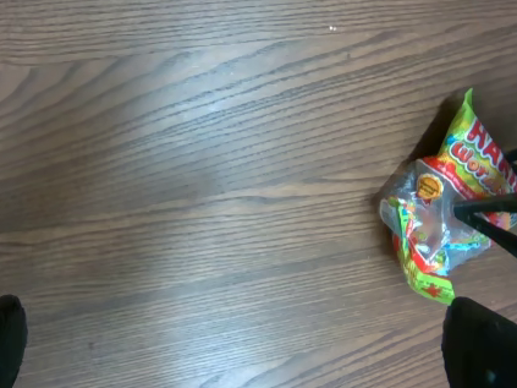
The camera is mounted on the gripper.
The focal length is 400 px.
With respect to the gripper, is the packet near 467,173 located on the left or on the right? That's right.
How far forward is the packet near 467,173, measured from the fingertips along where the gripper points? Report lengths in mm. Estimated 230 mm.
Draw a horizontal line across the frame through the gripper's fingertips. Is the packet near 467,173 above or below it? In the frame, the packet near 467,173 is above the gripper's fingertips.
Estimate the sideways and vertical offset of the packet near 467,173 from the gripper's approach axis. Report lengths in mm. The gripper should go 201 mm right and 69 mm down.
